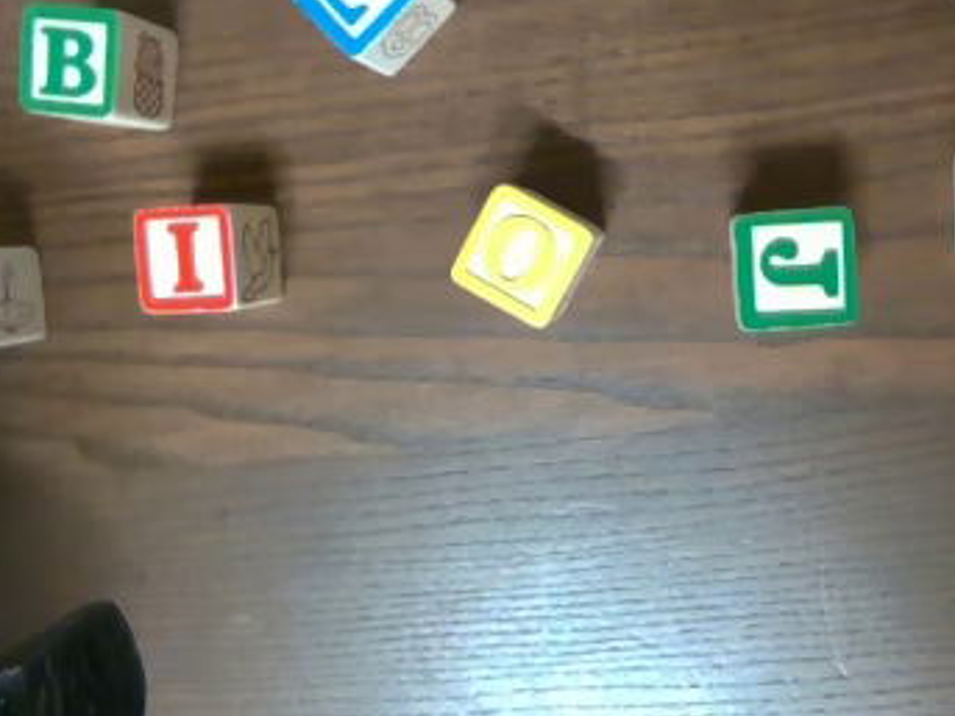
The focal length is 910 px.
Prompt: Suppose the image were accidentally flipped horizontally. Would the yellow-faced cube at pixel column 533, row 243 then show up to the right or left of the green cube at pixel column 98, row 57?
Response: left

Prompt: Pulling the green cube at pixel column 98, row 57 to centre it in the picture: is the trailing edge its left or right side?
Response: left

